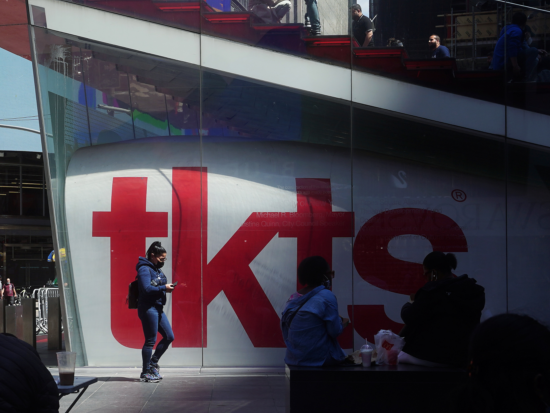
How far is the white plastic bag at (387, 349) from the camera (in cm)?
518.4
